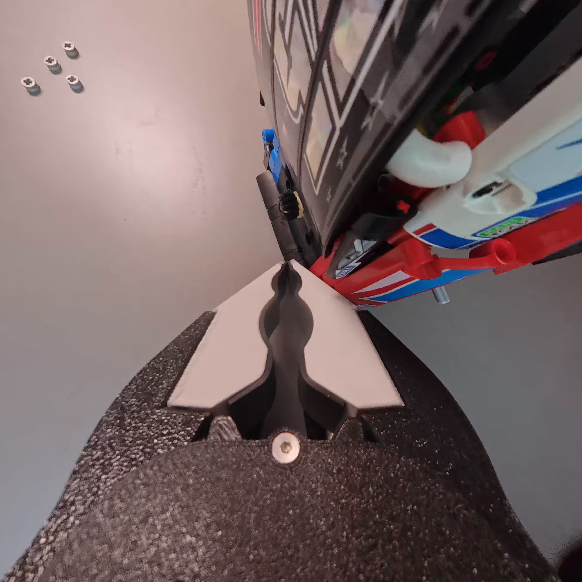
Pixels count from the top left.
Query: Find the distance between point x=493, y=54 and point x=7, y=521. Report lengths in mm. Leave out the unit.
Result: 253
Query: What distance is point x=7, y=521 from the camera at? Report lengths in mm. Leave out the unit.
Result: 112
Query: distance point x=53, y=459 and point x=83, y=284
Report lengths in mm. Leave out the unit.
Result: 87
Query: Give the depth of point x=53, y=459 relative to the camera. Report lengths in mm. Leave out the unit.
Result: 119
Query: Quick one: depth of point x=38, y=167? Report lengths in mm. Leave out the unit.
Result: 146
Query: Depth to point x=83, y=284, please. Report lengths in mm. Leave out the unit.
Result: 137
Query: Does point x=493, y=54 lie beyond 41 mm of the camera?
Result: yes
